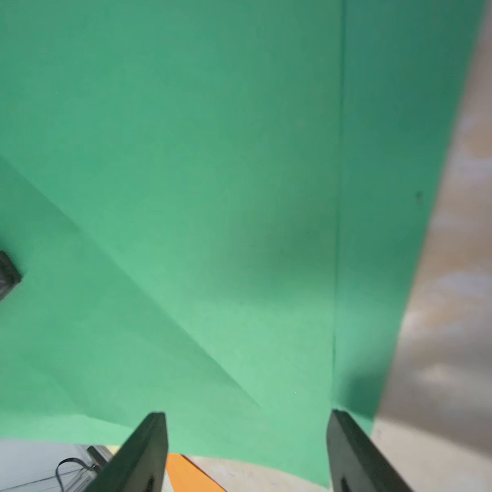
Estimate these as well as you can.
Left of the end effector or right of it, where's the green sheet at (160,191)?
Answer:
left
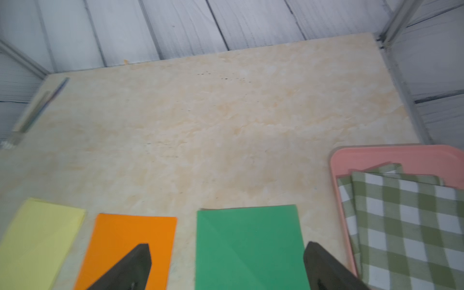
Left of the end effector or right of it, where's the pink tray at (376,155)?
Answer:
right
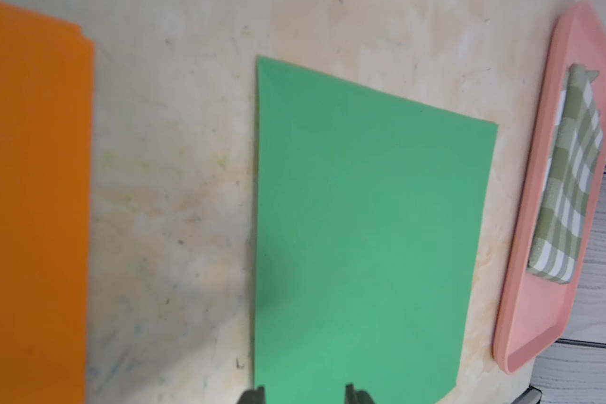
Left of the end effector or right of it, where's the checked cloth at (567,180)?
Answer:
right
